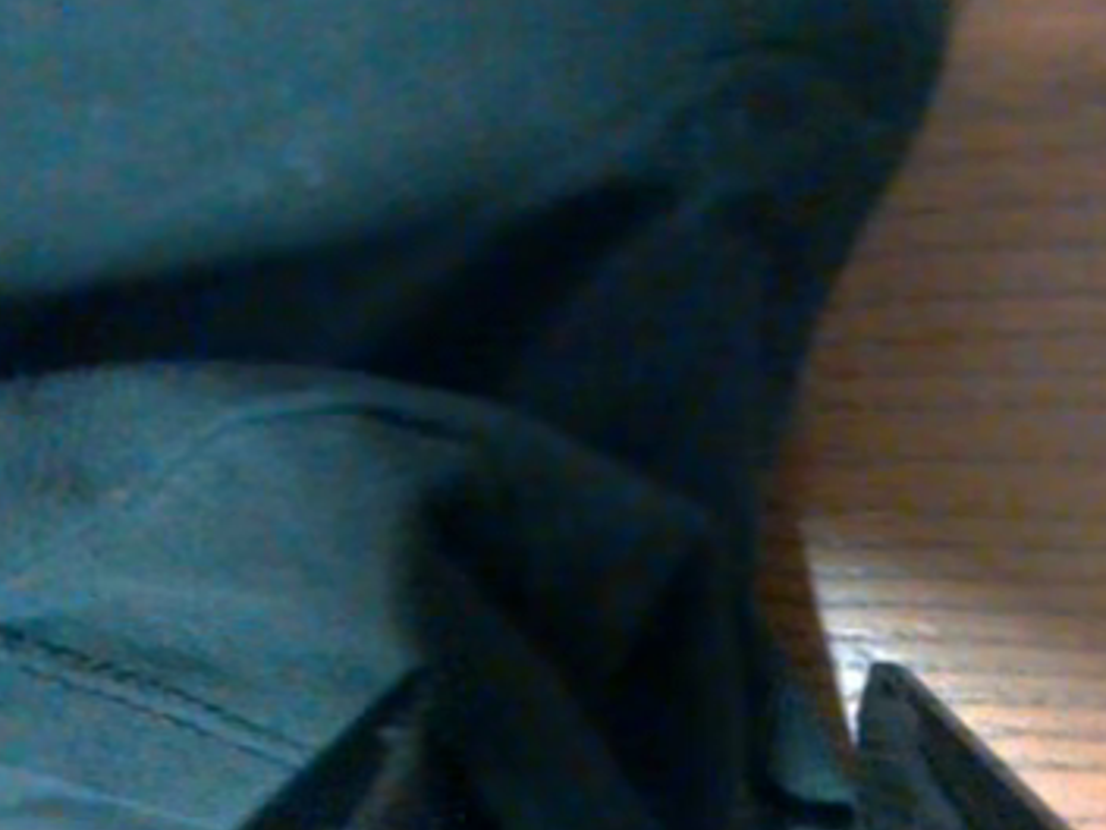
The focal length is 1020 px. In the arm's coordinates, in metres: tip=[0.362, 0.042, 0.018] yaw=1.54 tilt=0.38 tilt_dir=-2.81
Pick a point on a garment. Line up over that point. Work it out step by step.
Garment: at (278, 158)
Going straight down, the gripper lands at: (654, 746)
Error right in the picture ≈ -0.050 m
Error up in the picture ≈ 0.058 m
Picture right, in the arm's axes = (cos(yaw), sin(yaw)) = (cos(1.54), sin(1.54)) = (0.031, 1.000)
Picture up, in the arm's axes = (-sin(yaw), cos(yaw)) = (-1.000, 0.031)
Move = error right × picture right + error up × picture up = -0.050 × (0.031, 1.000) + 0.058 × (-1.000, 0.031) = (-0.060, -0.048) m
Target = tip + move = (0.362, 0.042) + (-0.060, -0.048) = (0.302, -0.006) m
Distance to move = √((-0.060)² + (-0.048)²) = 0.077 m
Lined up before the move (within 0.02 m)? 0.077 ≥ 0.02, so no
